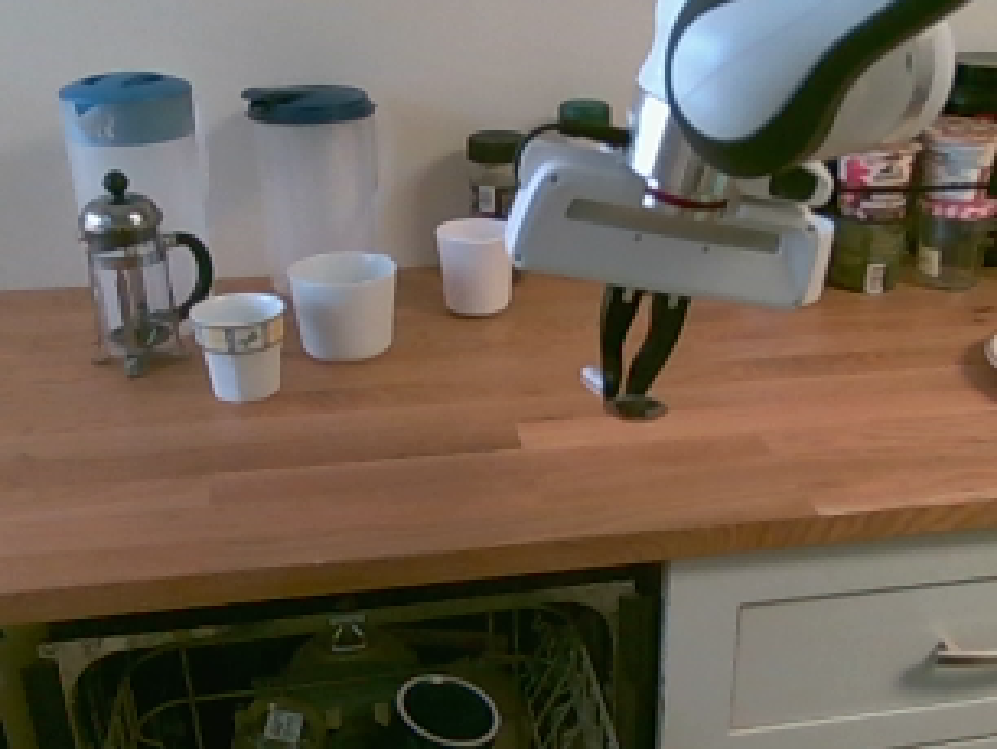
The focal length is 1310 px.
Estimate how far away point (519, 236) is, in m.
0.82
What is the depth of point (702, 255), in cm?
83.6
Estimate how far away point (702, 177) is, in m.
0.78
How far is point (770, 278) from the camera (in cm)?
84.9
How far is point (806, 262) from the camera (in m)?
0.84
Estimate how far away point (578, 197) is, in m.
0.81
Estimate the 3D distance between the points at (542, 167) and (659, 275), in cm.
10.5
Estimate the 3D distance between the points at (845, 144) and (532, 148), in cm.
20.3
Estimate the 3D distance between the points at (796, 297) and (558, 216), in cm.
16.9
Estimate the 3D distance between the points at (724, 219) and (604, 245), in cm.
7.8
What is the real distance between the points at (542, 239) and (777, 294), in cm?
16.0
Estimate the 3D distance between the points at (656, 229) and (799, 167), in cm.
9.5
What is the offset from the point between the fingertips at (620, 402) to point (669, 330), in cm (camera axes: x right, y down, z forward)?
3.0, -4.7, -3.8
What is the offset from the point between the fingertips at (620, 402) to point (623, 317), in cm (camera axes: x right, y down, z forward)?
0.0, -5.5, -4.6
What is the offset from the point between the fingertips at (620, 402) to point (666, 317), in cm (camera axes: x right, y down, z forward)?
2.8, -5.5, -4.3
